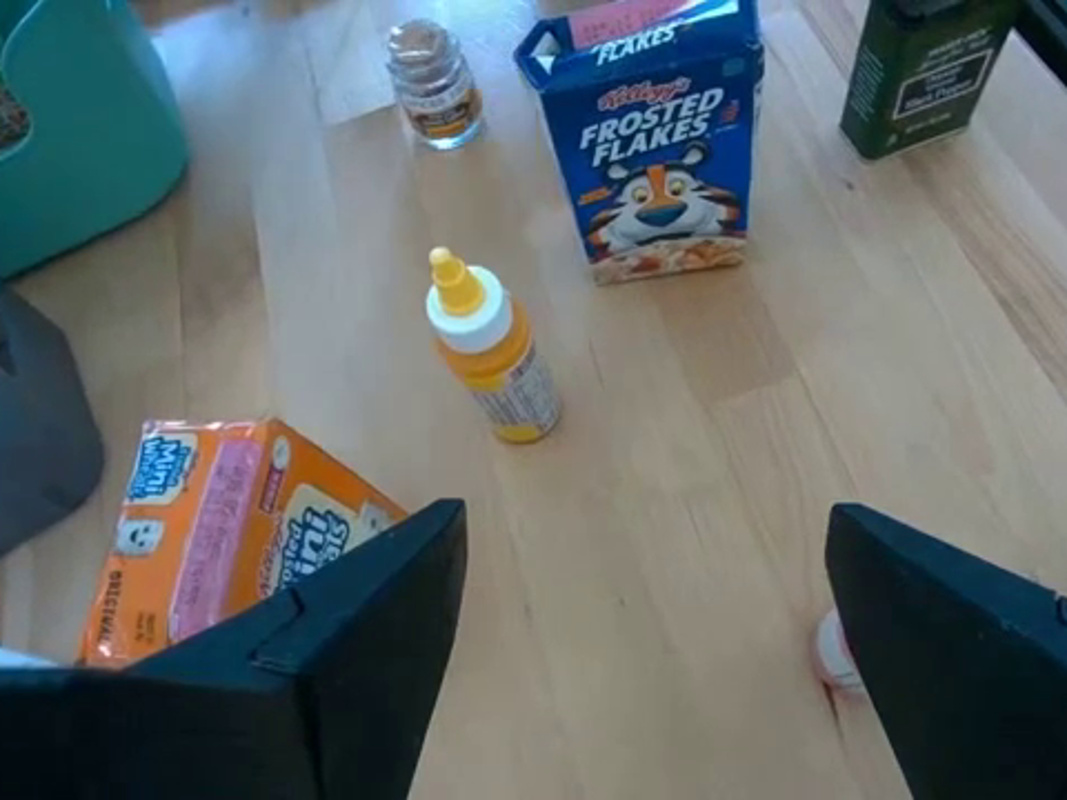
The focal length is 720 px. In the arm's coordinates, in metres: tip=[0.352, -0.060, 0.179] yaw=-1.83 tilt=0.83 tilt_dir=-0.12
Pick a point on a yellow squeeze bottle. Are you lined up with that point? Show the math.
Yellow squeeze bottle: at (487, 358)
Where the gripper would land if it went straight down: (677, 678)
Error right in the picture ~ -0.058 m
Error up in the picture ~ 0.096 m
Picture right, in the arm's axes = (cos(yaw), sin(yaw)) = (cos(-1.83), sin(-1.83)) = (-0.256, -0.967)
Picture up, in the arm's axes = (-sin(yaw), cos(yaw)) = (0.967, -0.256)
Move = error right * picture right + error up * picture up = -0.058 * (-0.256, -0.967) + 0.096 * (0.967, -0.256) = (0.108, 0.032) m
Target = tip + move = (0.352, -0.060) + (0.108, 0.032) = (0.460, -0.028) m
Length of the move = sqrt(0.108**2 + 0.032**2) = 0.113 m
Lined up (within 0.02 m)? 0.113 >= 0.02, so no
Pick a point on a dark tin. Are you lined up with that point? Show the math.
Dark tin: at (928, 74)
Where the gripper would land if it went straight down: (677, 678)
Error right in the picture ~ 0.126 m
Error up in the picture ~ 0.240 m
Picture right, in the arm's axes = (cos(yaw), sin(yaw)) = (cos(-1.83), sin(-1.83)) = (-0.256, -0.967)
Picture up, in the arm's axes = (-sin(yaw), cos(yaw)) = (0.967, -0.256)
Move = error right * picture right + error up * picture up = 0.126 * (-0.256, -0.967) + 0.240 * (0.967, -0.256) = (0.200, -0.183) m
Target = tip + move = (0.352, -0.060) + (0.200, -0.183) = (0.552, -0.243) m
Length of the move = sqrt(0.200**2 + (-0.183)**2) = 0.271 m
Lined up (within 0.02 m)? 0.271 >= 0.02, so no
